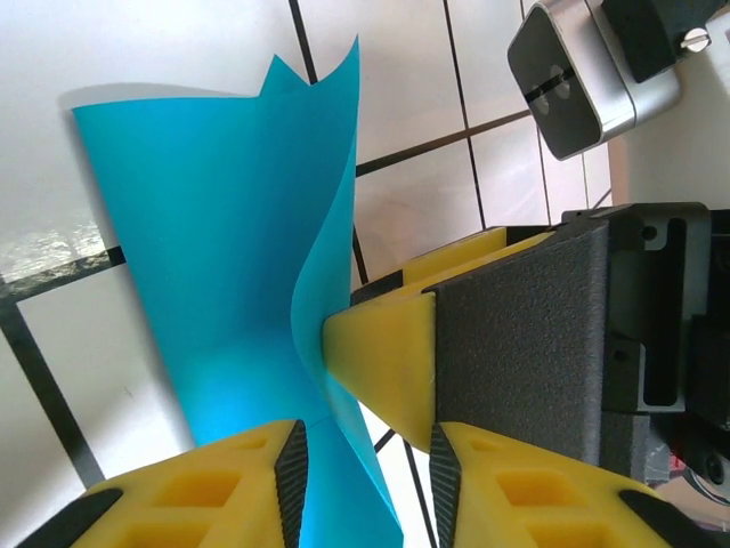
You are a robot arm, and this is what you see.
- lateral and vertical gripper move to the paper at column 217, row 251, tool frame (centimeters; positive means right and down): [-4.0, -2.5]
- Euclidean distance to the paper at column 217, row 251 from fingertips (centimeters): 6.3
